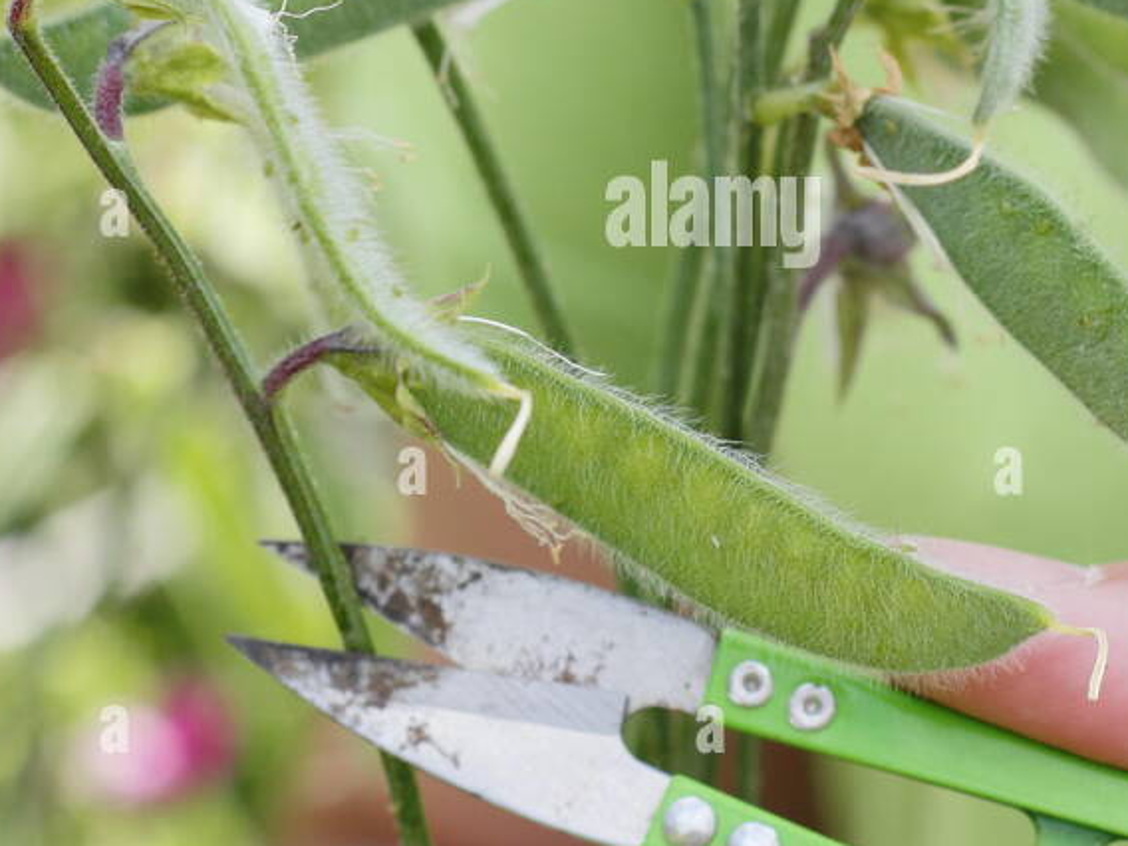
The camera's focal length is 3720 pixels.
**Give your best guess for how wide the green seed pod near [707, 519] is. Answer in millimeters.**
Roughly 11 millimeters

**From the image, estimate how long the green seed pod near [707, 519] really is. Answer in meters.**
Roughly 0.06 meters

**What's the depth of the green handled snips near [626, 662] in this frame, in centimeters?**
Roughly 32 centimeters

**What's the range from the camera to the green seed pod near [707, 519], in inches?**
Roughly 11 inches

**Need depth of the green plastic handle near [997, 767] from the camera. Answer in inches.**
Roughly 13 inches

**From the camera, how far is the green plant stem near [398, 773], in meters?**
Roughly 0.32 meters

